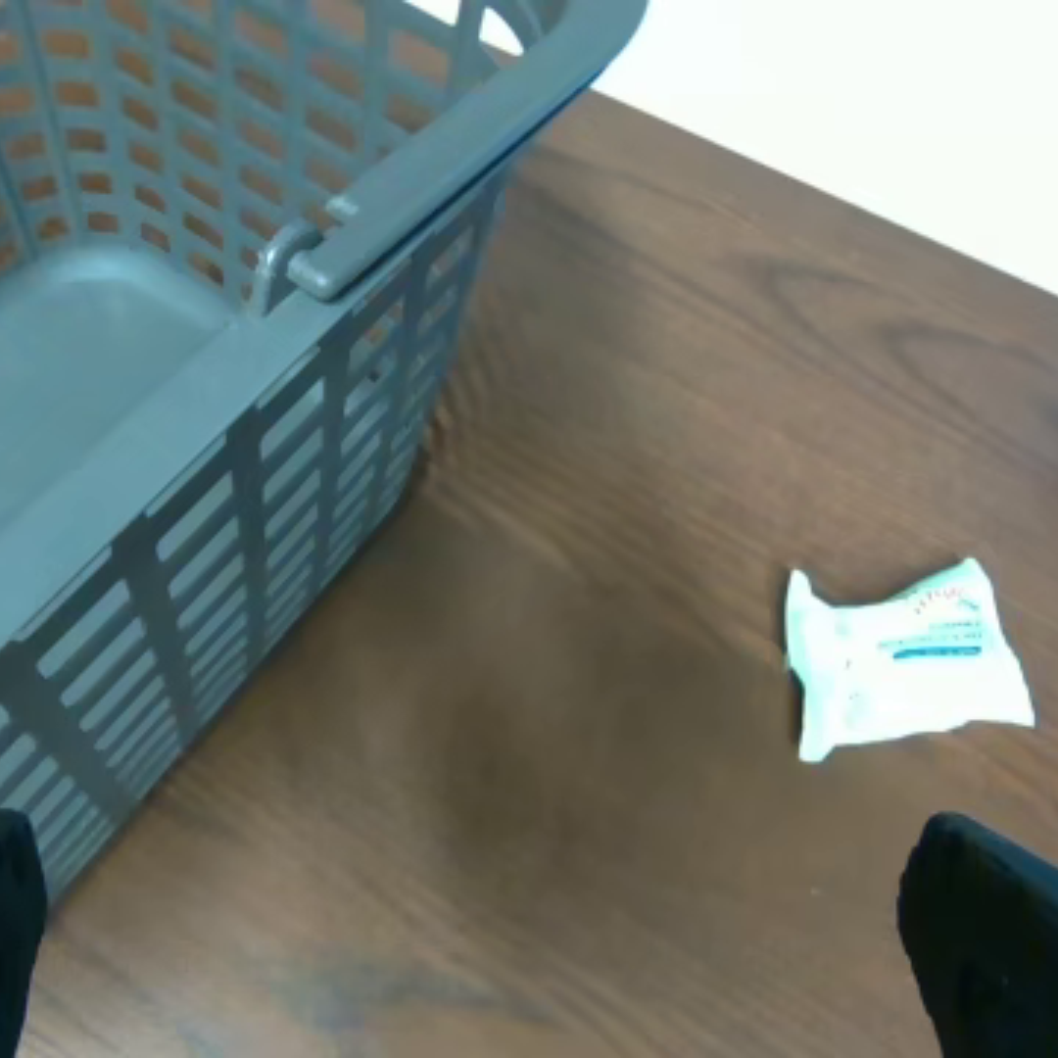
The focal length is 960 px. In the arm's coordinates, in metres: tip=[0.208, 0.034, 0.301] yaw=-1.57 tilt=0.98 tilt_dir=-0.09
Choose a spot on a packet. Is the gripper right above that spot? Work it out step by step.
Packet: at (906, 662)
Going straight down, the gripper lands at: (351, 1021)
Gap right in the image ≈ 0.240 m
Gap up in the image ≈ 0.147 m
Image right, in the arm's axes = (cos(yaw), sin(yaw)) = (cos(-1.57), sin(-1.57)) = (0.001, -1.000)
Image up, in the arm's axes = (-sin(yaw), cos(yaw)) = (1.000, 0.001)
Move = gap right × image right + gap up × image up = 0.240 × (0.001, -1.000) + 0.147 × (1.000, 0.001) = (0.147, -0.240) m
Target = tip + move = (0.208, 0.034) + (0.147, -0.240) = (0.355, -0.206) m
Distance to move = √(0.147² + (-0.240)²) = 0.281 m
Lined up (within 0.02 m)? 0.281 ≥ 0.02, so no
